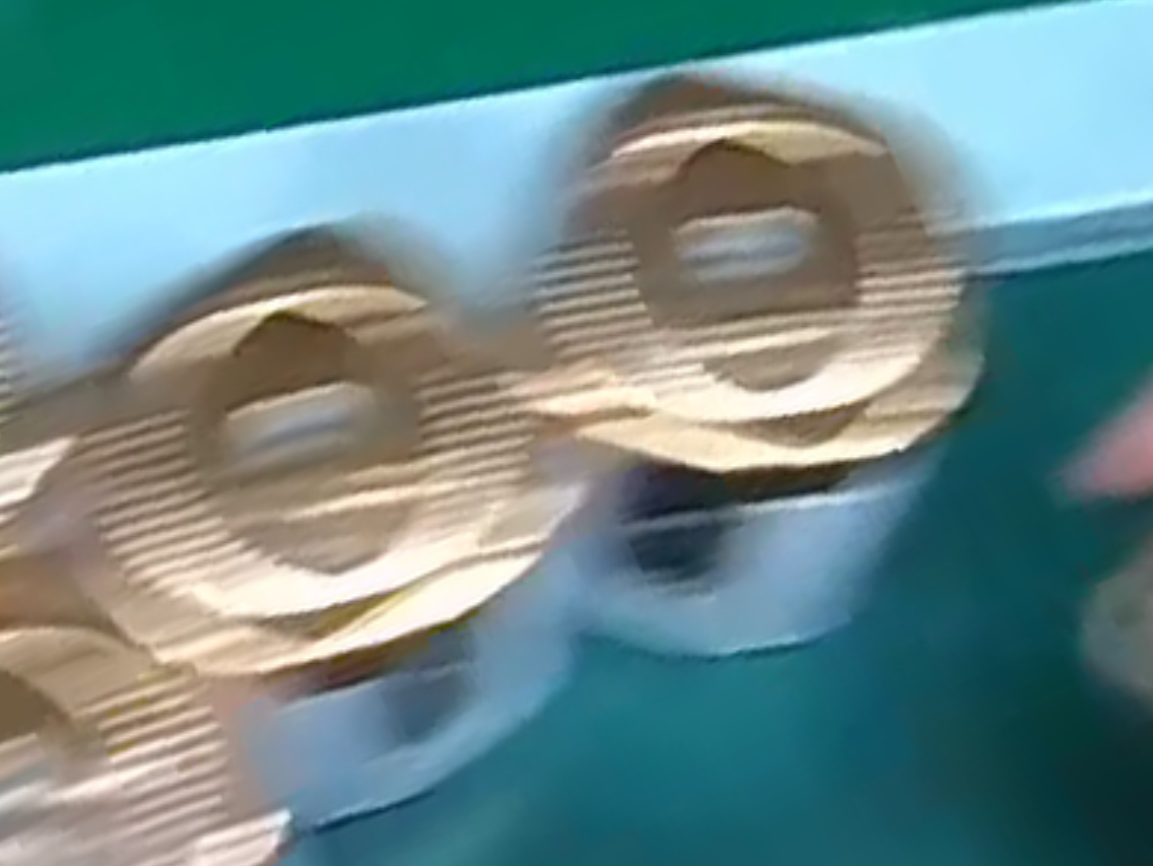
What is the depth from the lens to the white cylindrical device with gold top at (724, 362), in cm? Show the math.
Edge pixels: (724, 73), (724, 659)
True span across the line of sight ≈ 8.1 cm
Span in the image = 659 - 73 = 586 px
Focal length ≈ 2140 px
Distance from the camera = focal length · true span / span in the image = 2140 · 8.1 / 586 = 29.6 cm
